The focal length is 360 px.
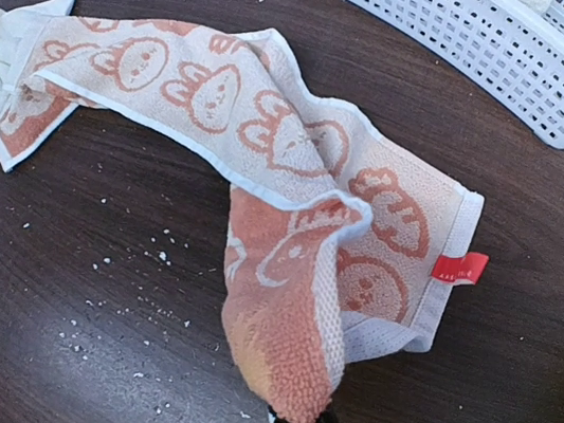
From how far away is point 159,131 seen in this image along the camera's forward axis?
228 millimetres

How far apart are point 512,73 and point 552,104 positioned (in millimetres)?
34

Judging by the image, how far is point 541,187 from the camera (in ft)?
0.704

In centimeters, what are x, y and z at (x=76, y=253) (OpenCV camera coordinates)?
(-13.9, 2.7, 21.5)

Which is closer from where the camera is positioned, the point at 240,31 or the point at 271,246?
the point at 271,246

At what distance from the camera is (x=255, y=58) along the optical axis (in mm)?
219

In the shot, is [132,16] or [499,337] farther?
[132,16]

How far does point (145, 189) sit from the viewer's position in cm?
22.6

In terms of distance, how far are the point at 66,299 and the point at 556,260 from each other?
1.103ft

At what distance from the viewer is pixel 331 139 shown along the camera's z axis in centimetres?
21.8

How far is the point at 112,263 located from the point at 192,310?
6.2 cm

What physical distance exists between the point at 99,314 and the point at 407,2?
29.4cm

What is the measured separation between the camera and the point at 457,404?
17.5cm

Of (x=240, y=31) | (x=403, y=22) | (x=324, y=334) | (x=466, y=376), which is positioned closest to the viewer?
(x=324, y=334)

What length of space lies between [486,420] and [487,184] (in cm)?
15.6

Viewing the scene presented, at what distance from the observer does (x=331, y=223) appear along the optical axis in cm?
17.6

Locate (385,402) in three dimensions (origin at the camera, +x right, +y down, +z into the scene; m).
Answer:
(0.058, 0.109, 0.179)

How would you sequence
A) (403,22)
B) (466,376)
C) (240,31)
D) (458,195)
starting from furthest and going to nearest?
(240,31), (403,22), (458,195), (466,376)

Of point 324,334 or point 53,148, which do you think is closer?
point 324,334

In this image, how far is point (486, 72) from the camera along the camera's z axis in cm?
21.3

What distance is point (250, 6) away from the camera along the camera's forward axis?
276 millimetres

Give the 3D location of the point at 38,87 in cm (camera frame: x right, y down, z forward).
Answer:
(-19.0, -9.7, 22.4)

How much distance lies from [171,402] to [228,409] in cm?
3.4
